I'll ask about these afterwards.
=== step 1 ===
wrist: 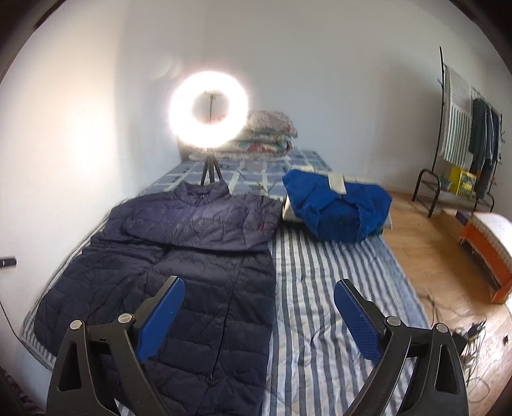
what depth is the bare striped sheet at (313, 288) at 38.1 cm.
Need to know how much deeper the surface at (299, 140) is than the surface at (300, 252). 113.4 cm.
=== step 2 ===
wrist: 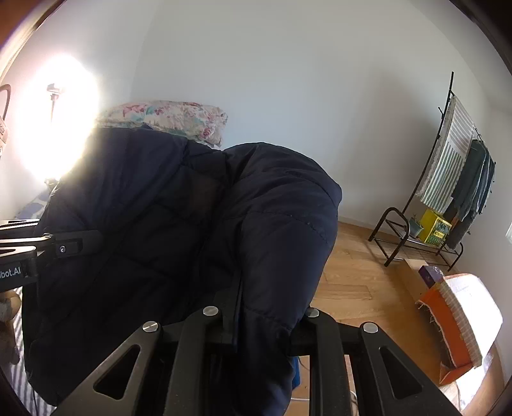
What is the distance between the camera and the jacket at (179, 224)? 16.4 cm.
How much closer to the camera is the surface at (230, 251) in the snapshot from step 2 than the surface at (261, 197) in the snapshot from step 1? 50.5 cm.
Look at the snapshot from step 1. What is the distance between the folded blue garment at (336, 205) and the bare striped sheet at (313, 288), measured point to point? 22.9 cm.
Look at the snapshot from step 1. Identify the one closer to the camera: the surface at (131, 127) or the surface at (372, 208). The surface at (372, 208).
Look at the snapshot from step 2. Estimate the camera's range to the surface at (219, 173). 19.0 cm.
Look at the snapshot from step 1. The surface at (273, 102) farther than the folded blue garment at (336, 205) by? 97.1 cm.
